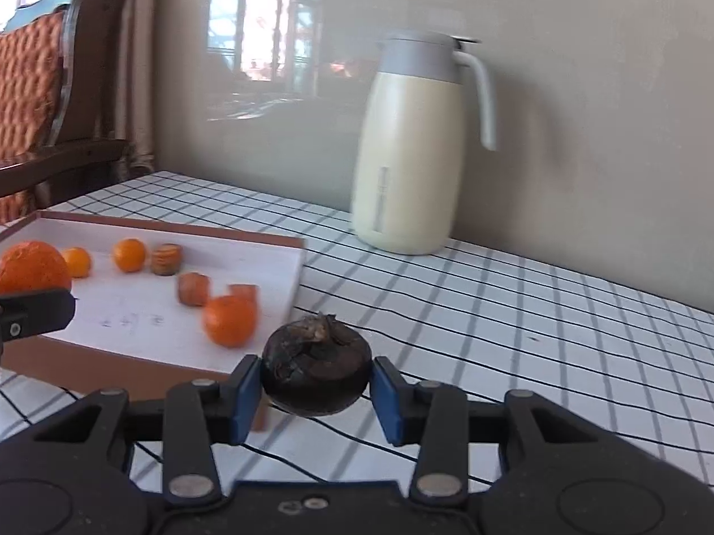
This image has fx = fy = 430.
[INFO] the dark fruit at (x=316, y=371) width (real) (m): 0.037
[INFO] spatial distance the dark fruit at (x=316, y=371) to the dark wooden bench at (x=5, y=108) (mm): 990
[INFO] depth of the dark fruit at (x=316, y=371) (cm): 13.3
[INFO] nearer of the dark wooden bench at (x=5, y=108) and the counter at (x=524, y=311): counter
